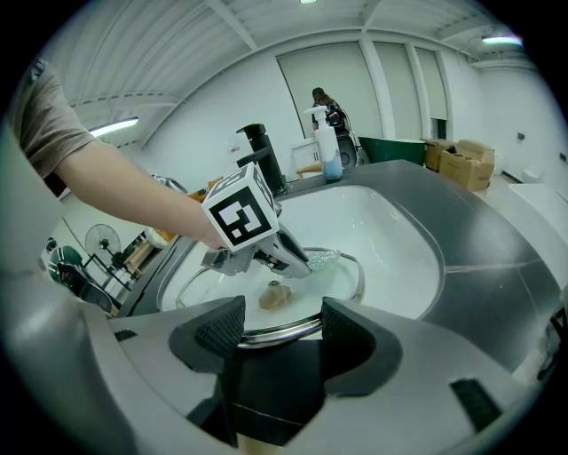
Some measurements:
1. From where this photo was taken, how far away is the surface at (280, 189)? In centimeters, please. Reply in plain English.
The depth is 35.0 centimetres.
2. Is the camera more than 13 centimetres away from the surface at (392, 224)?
yes
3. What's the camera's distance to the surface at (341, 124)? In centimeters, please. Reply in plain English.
Close to 136.1 centimetres.
